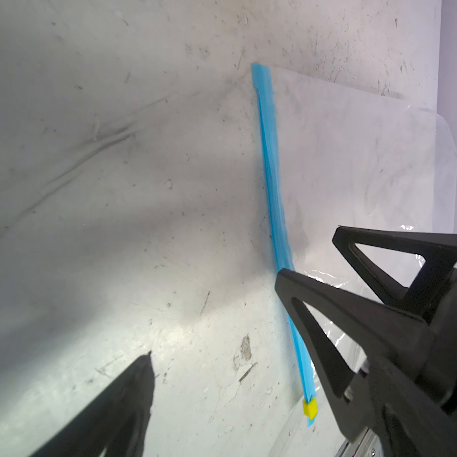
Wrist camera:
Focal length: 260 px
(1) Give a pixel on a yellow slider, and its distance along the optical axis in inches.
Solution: (310, 409), 9 in
